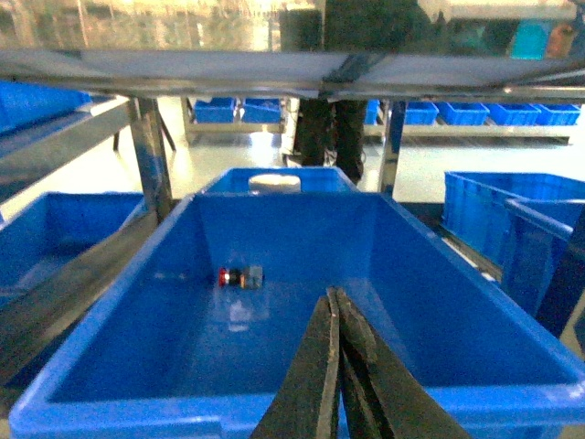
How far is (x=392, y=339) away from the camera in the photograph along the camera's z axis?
53.8 centimetres

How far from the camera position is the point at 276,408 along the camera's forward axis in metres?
0.065

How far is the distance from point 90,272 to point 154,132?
431 mm

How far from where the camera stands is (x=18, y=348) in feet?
1.643

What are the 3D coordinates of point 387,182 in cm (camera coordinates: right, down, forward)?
(25.3, -13.2, 106.8)

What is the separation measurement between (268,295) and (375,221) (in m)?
0.232

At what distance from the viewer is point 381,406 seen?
0.064 m

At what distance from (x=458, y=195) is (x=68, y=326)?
941 mm

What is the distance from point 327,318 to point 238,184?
100.4 cm

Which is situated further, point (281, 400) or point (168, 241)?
point (168, 241)

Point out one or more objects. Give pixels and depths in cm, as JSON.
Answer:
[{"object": "red button", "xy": [239, 277], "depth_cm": 66.5}]

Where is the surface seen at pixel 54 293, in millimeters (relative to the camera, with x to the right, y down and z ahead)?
(-397, 106, 598)

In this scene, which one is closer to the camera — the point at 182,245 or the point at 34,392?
the point at 34,392

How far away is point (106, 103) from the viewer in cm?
86.6

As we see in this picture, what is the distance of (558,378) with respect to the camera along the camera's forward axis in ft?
0.815

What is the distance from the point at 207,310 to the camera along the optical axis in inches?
23.71

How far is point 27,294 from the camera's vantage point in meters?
0.547

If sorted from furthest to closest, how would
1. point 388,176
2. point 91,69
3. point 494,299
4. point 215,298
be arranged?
point 388,176 > point 215,298 > point 91,69 > point 494,299
